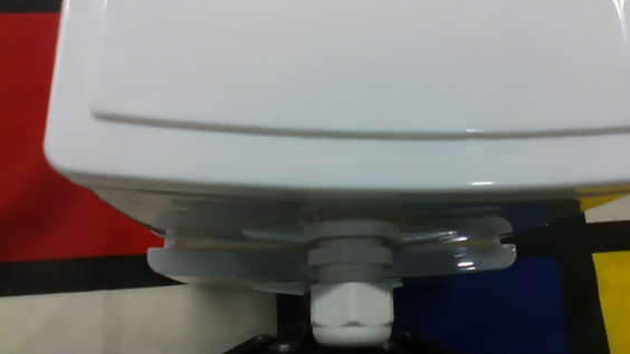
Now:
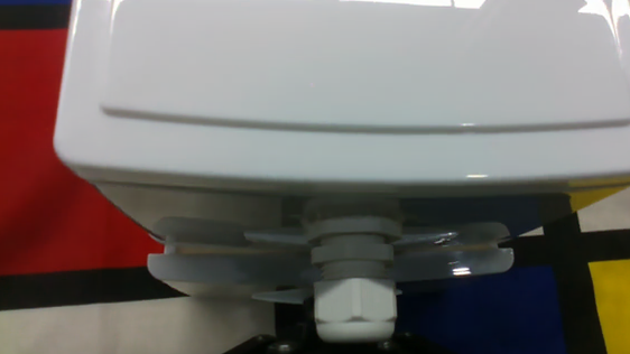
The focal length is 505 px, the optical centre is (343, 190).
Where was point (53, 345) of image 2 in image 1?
[56, 332]
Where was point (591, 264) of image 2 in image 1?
[595, 255]
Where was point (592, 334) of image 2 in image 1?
[594, 326]
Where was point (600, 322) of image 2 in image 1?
[602, 314]
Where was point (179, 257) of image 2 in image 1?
[180, 251]
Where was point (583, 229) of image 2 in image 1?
[588, 219]
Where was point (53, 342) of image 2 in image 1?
[56, 328]
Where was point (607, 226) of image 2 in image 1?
[612, 218]
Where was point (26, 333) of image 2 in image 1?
[29, 319]
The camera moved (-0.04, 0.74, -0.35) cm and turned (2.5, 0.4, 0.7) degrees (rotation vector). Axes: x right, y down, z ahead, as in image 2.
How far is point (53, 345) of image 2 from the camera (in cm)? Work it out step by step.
Same point in image 1: (56, 332)
Lens distortion: small
Without the rotation = (56, 332) rotated by (-2.5, -0.4, -0.7) degrees = (49, 360)
Shift in y = 360 - 345 = 15 px
Pixels from centre = 360 - 190 = 170 px
Depth = (focal length * move down - pixels from centre * move ahead) / shift = (505 * 0.74 - 170 * (-0.35)) / 15 = (373.7 - (-59.5)) / 15 = 433.2 / 15 = 28.9 cm
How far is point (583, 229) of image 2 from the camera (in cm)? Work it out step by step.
Same point in image 1: (588, 219)
Lens distortion: small
Without the rotation = (588, 219) rotated by (-2.5, -0.4, -0.7) degrees = (585, 238)
Shift in y = 238 - 229 = 9 px, too small to triangulate
Depth by eye ≈ 35.3 cm
